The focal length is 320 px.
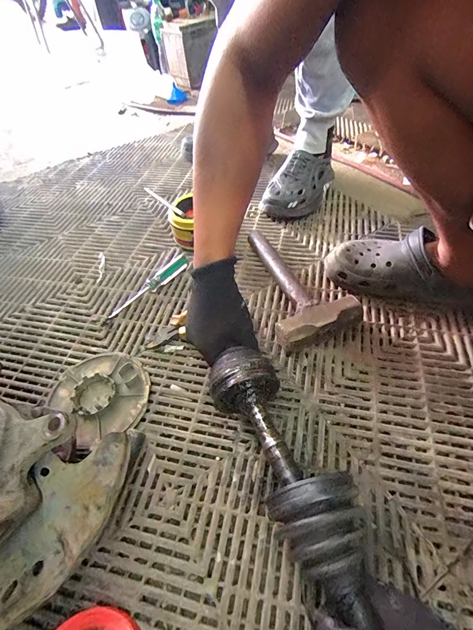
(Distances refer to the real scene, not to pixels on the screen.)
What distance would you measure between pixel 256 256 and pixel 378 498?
418 millimetres

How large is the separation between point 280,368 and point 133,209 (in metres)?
0.519

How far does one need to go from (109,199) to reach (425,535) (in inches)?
32.54

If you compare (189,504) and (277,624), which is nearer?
(277,624)

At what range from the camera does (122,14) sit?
4.153 ft

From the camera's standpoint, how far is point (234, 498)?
0.347 meters

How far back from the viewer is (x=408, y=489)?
1.121ft

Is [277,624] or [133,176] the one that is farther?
[133,176]

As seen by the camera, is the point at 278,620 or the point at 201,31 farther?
the point at 201,31

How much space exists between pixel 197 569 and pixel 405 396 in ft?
1.017

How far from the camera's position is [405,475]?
0.351 m

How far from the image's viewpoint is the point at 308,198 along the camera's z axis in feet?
2.141

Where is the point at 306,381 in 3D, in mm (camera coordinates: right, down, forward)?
(96, 91, 431)

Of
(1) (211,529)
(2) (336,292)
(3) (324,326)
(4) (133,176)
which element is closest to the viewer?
(1) (211,529)

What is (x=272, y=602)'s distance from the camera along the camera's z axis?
0.291 m

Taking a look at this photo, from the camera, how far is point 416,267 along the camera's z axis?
45.8cm

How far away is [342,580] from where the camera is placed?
25.4cm

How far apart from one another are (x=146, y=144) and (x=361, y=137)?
618 mm

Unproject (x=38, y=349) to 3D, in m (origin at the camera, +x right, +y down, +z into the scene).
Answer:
(-0.306, 0.054, 0.486)

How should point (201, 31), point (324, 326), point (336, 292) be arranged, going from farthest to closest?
point (201, 31) > point (336, 292) > point (324, 326)

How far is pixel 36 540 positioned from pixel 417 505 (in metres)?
0.365

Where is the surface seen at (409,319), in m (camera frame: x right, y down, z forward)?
(0.262, 0.007, 0.478)

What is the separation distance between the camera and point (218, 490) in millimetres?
354
